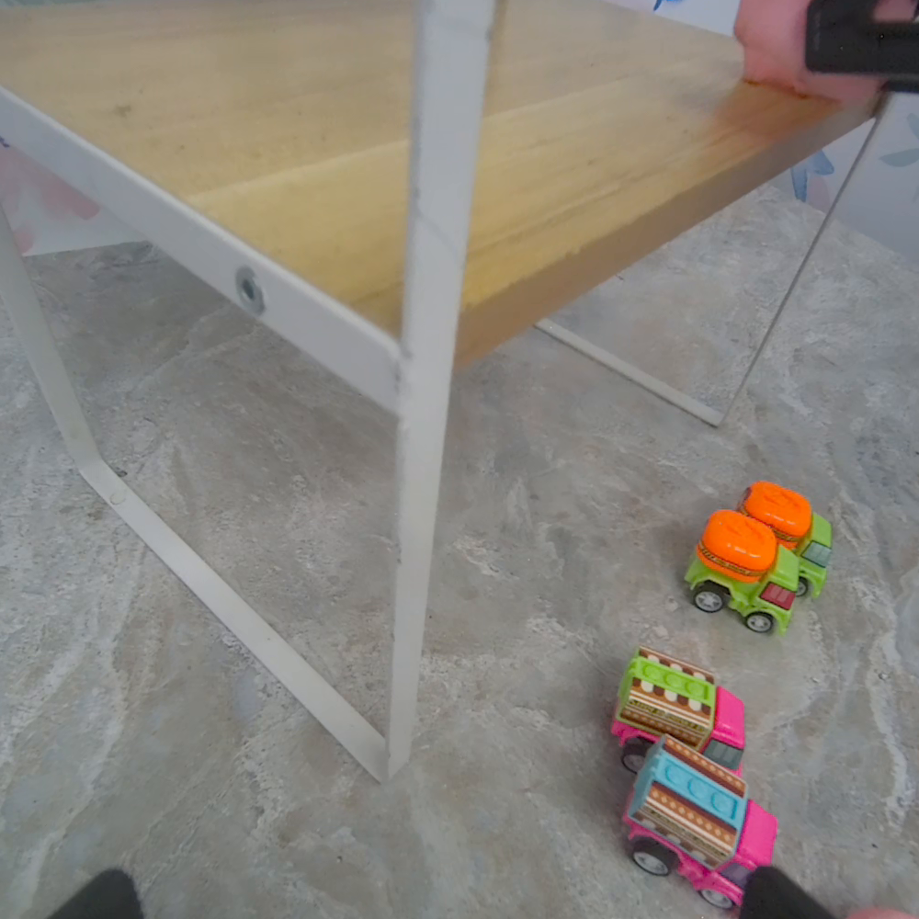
Q: in the gripper's own frame, how should the end effector translate to align with the white corner post seen at <457, 97>?
Options: right by 0.00 metres and up by 0.10 metres | right by 0.00 metres and down by 0.10 metres
right by 0.00 metres and up by 0.10 metres
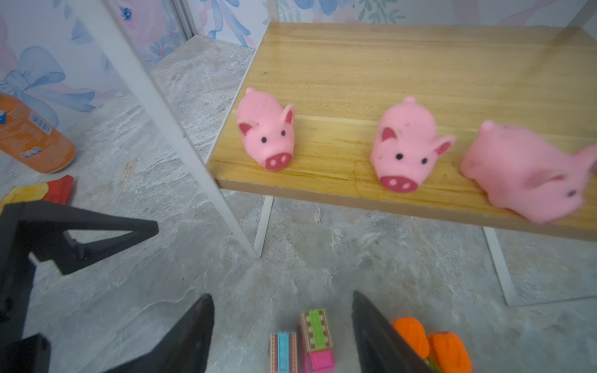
Q: in the gripper's own frame, how should the end effector translate to align with the small pink plastic pig seen at <264, 121>?
Options: left by 0.01 metres and up by 0.07 metres | left by 0.01 metres and down by 0.07 metres
left by 0.01 metres and up by 0.07 metres
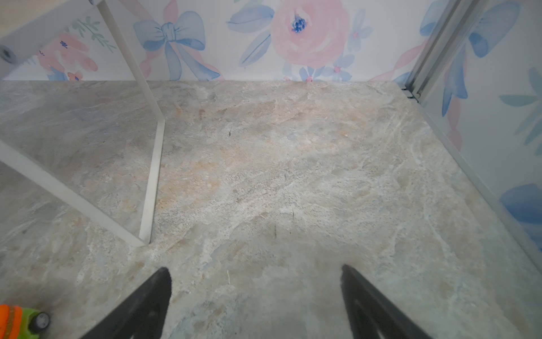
Q: in the gripper's own frame, how should the end effector translate to align with the white corner post seen at <68, 195>?
Options: right by 0.12 metres and up by 0.02 metres | left by 0.12 metres and up by 0.02 metres
left by 0.12 metres and up by 0.02 metres
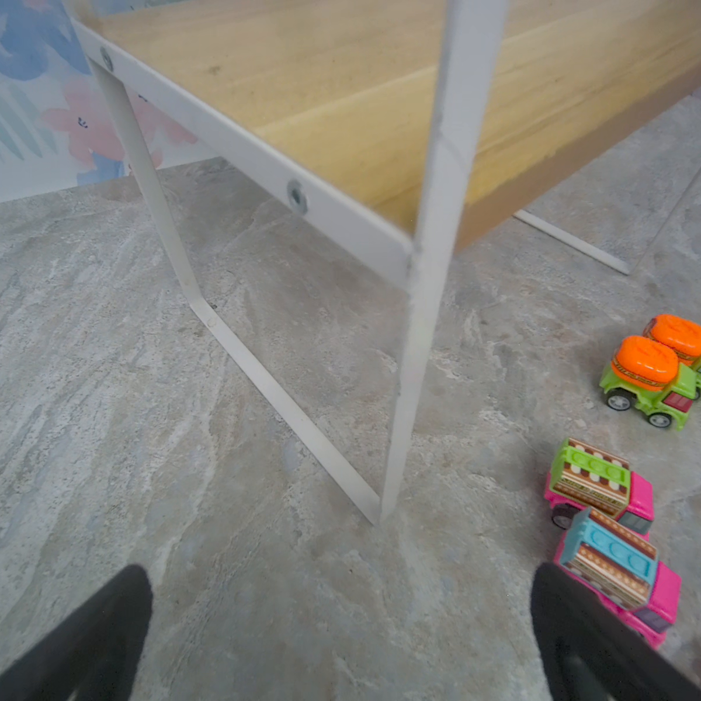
Q: in the gripper's own frame, how should the end effector translate to align with the white corner post seen at <433, 246>?
Options: right by 0.02 metres and up by 0.07 metres | right by 0.02 metres and down by 0.07 metres
right by 0.02 metres and up by 0.07 metres
